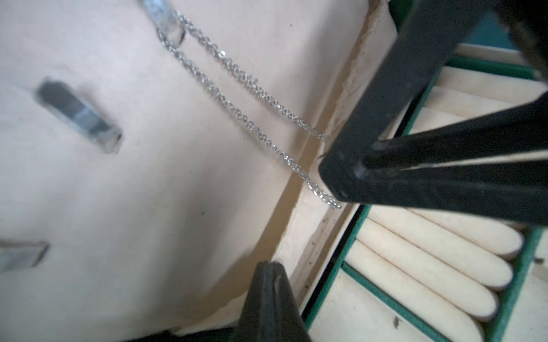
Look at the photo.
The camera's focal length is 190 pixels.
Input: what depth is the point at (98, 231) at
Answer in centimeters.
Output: 6.8 centimeters
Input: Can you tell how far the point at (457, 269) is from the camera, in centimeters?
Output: 9.4 centimeters
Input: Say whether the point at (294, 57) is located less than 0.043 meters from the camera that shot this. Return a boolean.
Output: false
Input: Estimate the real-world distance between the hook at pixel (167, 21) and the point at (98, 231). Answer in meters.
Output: 0.072 meters
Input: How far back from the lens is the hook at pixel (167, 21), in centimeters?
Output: 6.4 centimeters
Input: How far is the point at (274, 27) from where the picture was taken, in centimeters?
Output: 8.6 centimeters
